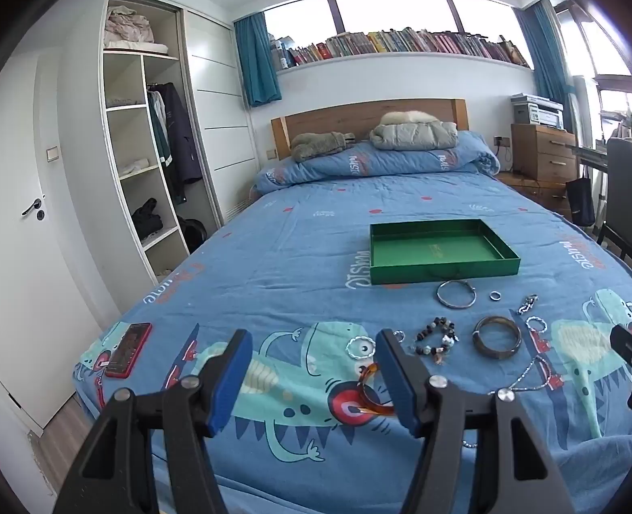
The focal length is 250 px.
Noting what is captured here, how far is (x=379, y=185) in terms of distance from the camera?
115.8cm

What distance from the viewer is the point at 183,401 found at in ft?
0.20

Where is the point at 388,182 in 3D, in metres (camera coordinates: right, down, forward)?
(0.375, -0.391, 1.211)

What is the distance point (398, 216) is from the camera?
0.73m

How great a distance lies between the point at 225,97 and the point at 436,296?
1.98 metres

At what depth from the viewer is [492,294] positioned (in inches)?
13.19

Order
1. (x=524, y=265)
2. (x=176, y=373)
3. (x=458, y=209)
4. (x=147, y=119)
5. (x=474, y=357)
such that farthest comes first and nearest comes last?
(x=147, y=119), (x=458, y=209), (x=524, y=265), (x=176, y=373), (x=474, y=357)

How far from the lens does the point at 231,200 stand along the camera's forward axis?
166.2cm

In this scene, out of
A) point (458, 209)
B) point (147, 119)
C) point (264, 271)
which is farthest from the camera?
point (147, 119)

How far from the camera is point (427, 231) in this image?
579 mm

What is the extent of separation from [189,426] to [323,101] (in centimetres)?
210.6

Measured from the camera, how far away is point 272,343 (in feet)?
1.18

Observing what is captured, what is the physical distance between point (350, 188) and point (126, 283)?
4.124 feet

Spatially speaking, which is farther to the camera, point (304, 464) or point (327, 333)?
point (327, 333)

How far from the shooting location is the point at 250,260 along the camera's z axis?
64.4 centimetres

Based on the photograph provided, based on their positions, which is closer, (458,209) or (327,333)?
(327,333)

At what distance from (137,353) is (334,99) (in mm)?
2012

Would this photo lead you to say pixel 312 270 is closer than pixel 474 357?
No

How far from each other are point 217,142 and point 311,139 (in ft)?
2.14

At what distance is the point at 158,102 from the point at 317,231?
134.6cm

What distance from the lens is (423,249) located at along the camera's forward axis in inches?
20.14

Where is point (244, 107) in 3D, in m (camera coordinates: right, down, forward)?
(-0.618, -1.307, 1.817)

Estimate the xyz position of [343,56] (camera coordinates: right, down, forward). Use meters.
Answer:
(0.219, -1.612, 1.499)
